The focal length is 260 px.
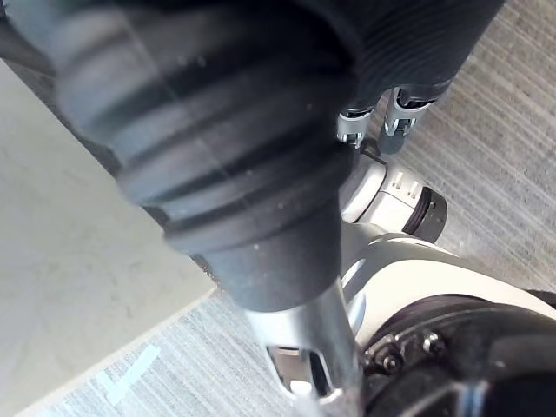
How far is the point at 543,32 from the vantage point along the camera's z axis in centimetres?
49.6

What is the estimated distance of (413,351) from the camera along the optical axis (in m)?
0.093

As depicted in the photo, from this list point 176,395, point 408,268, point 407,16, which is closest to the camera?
point 407,16

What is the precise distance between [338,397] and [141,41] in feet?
0.357

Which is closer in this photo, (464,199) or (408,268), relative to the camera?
(408,268)

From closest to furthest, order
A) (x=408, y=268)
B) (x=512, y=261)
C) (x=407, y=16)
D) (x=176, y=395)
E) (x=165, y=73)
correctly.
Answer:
(x=165, y=73)
(x=407, y=16)
(x=408, y=268)
(x=512, y=261)
(x=176, y=395)

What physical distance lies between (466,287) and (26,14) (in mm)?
174

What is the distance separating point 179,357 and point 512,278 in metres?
0.840

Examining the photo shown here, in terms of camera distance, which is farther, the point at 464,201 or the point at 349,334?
the point at 464,201

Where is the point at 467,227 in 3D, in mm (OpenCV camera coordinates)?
(418, 18, 560)

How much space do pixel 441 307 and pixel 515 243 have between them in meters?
0.626

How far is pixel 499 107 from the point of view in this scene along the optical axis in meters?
0.525

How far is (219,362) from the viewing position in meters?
0.727

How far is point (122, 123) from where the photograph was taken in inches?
1.96

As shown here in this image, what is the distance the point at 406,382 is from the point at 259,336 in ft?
0.179

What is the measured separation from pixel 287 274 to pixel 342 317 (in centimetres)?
2.7

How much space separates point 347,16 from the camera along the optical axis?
2.39 inches

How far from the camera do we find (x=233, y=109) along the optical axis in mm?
50

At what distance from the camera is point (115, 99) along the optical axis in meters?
0.048

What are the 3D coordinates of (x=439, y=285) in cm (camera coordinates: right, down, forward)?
(7.9, 3.1, 12.4)

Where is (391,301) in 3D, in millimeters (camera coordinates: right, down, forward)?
(55, 38, 121)

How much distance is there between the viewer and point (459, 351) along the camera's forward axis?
0.085 m

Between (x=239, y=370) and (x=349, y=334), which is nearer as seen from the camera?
(x=349, y=334)
